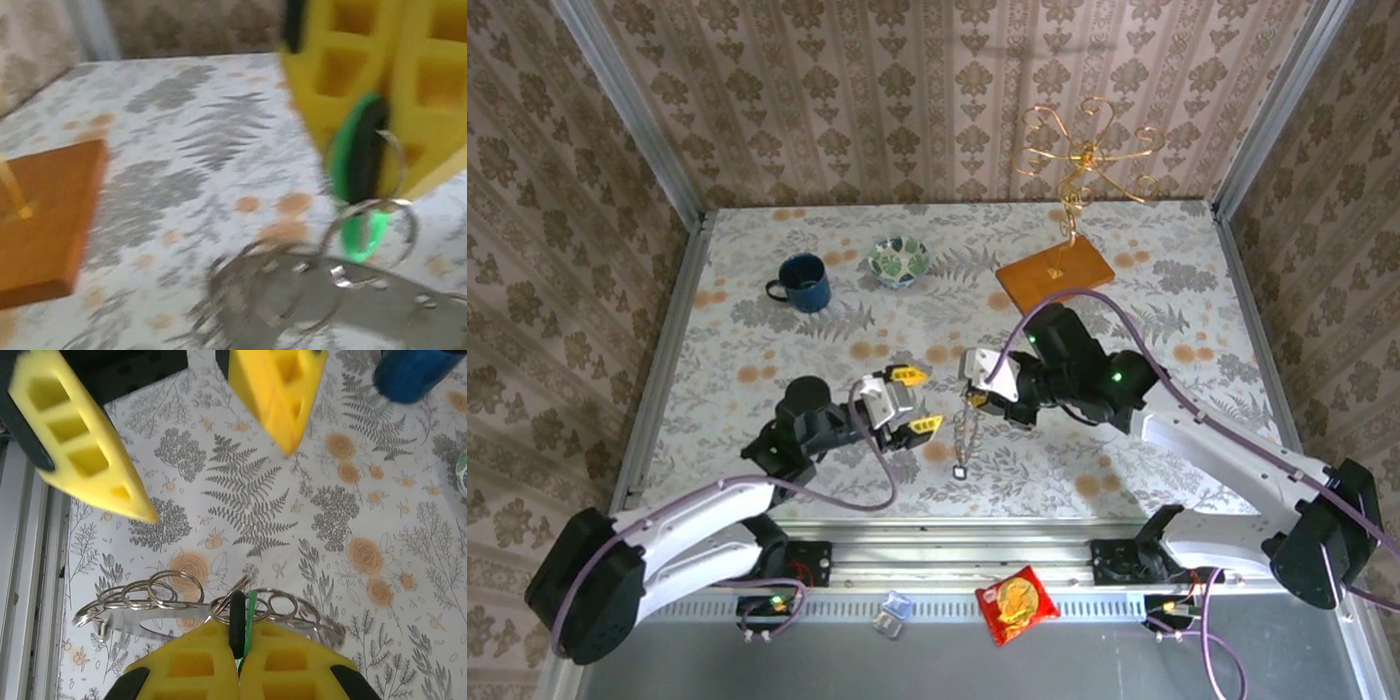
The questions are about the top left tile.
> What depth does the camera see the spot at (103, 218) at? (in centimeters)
~50 cm
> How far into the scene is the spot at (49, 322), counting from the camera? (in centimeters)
~40 cm
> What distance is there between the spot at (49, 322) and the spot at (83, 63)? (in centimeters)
~55 cm
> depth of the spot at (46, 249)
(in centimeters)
~45 cm
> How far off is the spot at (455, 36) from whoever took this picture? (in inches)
~5 in
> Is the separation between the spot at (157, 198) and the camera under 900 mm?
yep
